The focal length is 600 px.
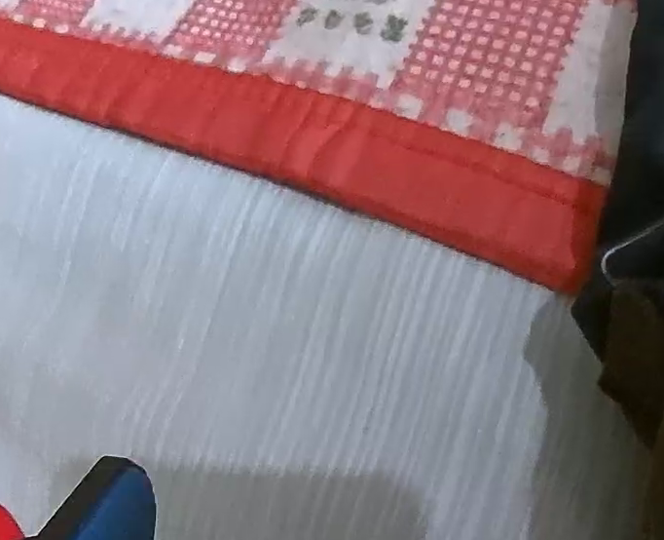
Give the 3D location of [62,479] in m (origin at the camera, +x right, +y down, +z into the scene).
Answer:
(-0.069, 0.051, 0.140)

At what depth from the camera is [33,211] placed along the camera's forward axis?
15.7cm

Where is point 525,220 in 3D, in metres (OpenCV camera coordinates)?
(0.037, -0.010, 0.117)

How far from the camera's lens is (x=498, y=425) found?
0.370ft

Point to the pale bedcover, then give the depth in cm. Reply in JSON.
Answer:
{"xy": [261, 315], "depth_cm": 13.2}

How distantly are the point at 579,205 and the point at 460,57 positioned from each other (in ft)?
0.138

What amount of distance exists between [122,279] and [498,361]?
3.47 inches

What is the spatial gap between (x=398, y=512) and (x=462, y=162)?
7.1 centimetres

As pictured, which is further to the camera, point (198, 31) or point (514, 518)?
point (198, 31)

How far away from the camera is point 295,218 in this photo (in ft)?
0.438

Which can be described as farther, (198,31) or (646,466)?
(198,31)

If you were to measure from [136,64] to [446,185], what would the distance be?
9.0cm

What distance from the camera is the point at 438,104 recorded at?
12.7cm

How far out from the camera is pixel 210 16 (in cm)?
15.3

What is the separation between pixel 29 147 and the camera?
162 mm

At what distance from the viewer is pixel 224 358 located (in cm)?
13.2

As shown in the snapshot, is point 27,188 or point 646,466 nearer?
point 646,466

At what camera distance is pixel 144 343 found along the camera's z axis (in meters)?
0.139
